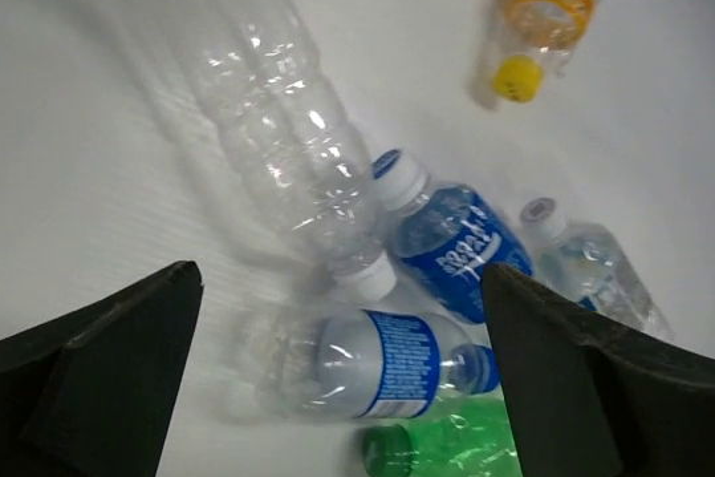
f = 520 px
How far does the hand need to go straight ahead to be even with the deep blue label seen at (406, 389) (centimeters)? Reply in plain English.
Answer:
Measured along the approach axis, the fingertips are short of the deep blue label seen at (406, 389) by 1.4 centimeters.
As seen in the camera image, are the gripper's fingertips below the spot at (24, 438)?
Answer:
No.
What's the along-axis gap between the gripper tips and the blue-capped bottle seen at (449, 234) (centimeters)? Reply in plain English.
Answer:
Ignoring sideways offset, the blue-capped bottle seen at (449, 234) is ahead of the fingertips along the approach axis by 9.0 centimeters.
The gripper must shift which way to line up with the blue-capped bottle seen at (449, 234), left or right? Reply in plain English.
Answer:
With respect to the fingers, the blue-capped bottle seen at (449, 234) is located on the right.
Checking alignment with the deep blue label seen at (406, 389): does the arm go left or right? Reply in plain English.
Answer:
Horizontally, the deep blue label seen at (406, 389) is offset from the gripper to the right.
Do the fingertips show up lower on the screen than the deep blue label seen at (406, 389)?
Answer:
No.
